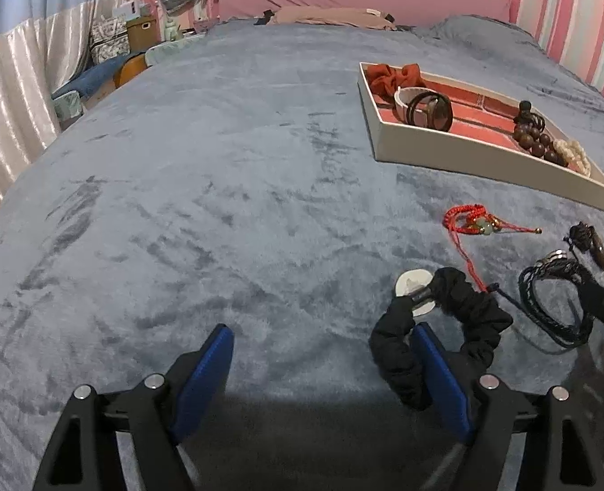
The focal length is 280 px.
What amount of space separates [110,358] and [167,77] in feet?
1.759

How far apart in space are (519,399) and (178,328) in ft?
0.461

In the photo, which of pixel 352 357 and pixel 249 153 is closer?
pixel 352 357

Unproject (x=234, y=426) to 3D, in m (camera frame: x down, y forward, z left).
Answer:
(0.072, 0.092, 0.029)

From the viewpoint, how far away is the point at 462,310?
0.114m

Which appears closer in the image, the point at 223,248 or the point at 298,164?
the point at 223,248

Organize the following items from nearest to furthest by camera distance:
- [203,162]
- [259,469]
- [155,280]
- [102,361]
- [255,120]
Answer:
1. [259,469]
2. [102,361]
3. [155,280]
4. [203,162]
5. [255,120]

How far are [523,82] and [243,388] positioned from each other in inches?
42.90

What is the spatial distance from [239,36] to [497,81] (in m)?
0.854

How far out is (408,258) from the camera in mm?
145

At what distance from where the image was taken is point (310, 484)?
0.076 meters

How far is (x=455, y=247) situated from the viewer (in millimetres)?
150

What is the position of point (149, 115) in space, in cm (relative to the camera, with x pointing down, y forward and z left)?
(-16.8, 29.1, 20.0)

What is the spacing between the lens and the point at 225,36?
2.578 ft

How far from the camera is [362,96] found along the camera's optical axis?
276 millimetres

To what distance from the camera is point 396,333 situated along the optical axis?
4.13 inches

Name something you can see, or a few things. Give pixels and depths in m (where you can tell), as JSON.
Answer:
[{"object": "grey blanket", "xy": [184, 206], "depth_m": 0.173}, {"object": "red cord bracelet", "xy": [476, 222]}, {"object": "black scrunchie", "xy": [449, 319], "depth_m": 0.120}, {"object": "cream tray", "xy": [476, 164], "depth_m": 0.191}, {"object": "curtain", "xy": [1, 104]}, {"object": "black braided cord bracelet", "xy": [552, 296]}]

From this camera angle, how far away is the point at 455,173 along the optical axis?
0.656 ft
